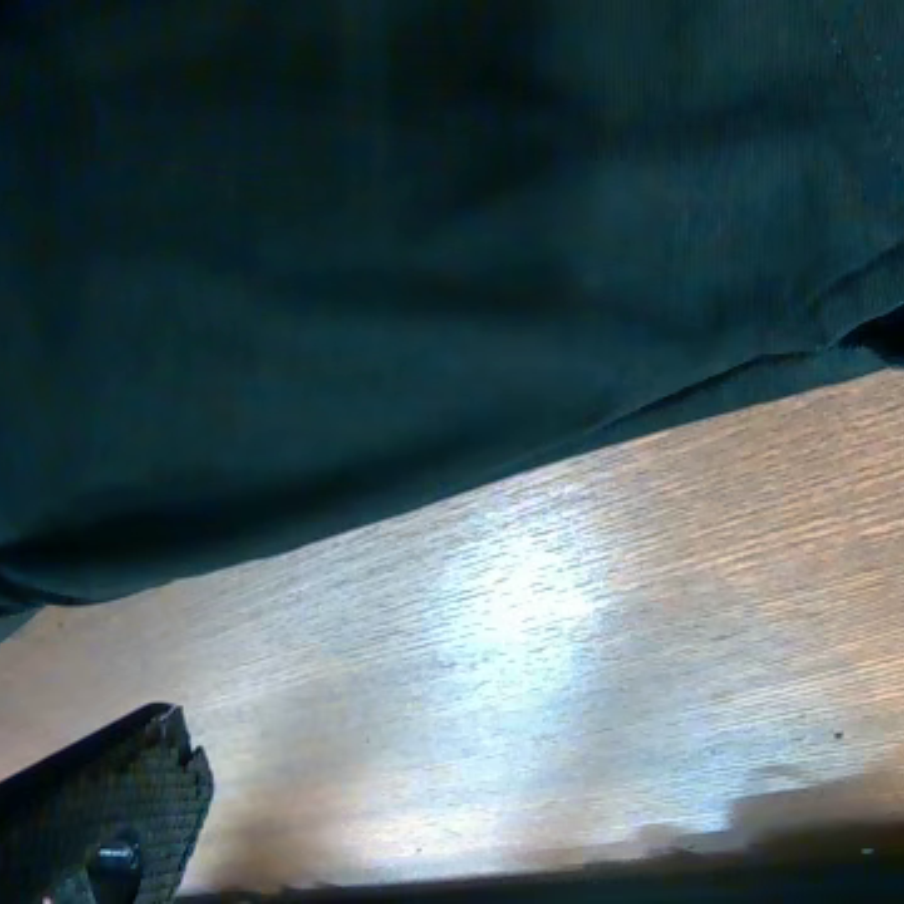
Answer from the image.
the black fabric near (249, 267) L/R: Left.
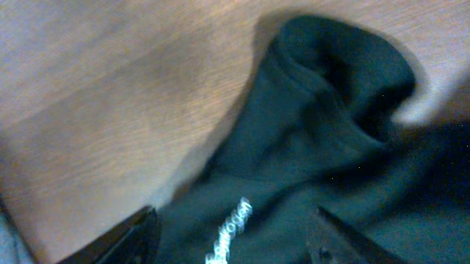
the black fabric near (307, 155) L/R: Right.
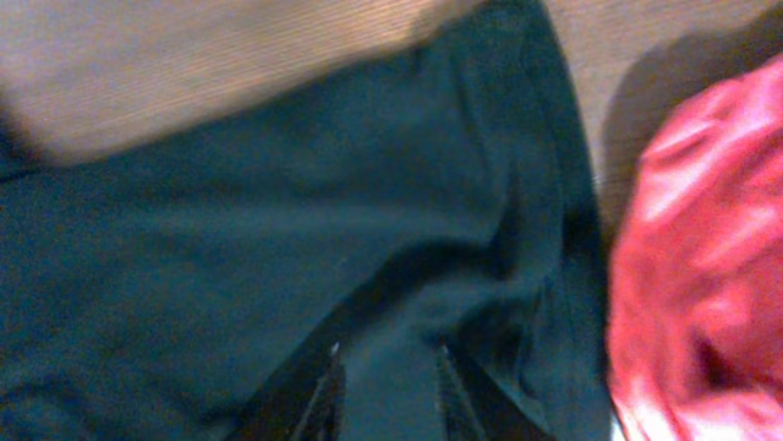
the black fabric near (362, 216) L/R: Left.
